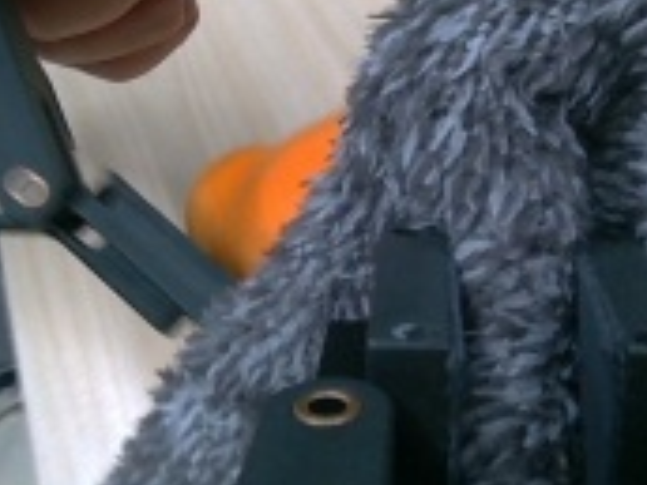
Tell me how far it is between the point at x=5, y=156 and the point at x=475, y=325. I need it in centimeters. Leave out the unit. 7.8
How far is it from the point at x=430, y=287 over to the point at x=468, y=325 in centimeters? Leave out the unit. 0.8
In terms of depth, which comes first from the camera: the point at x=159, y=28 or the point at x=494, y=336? point at x=494, y=336
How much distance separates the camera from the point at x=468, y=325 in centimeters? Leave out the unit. 8.4
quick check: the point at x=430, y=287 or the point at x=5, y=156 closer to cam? point at x=430, y=287
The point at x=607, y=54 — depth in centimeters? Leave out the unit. 8.9
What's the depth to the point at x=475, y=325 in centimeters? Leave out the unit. 8.4
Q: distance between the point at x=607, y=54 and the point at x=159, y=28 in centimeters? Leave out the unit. 13.7
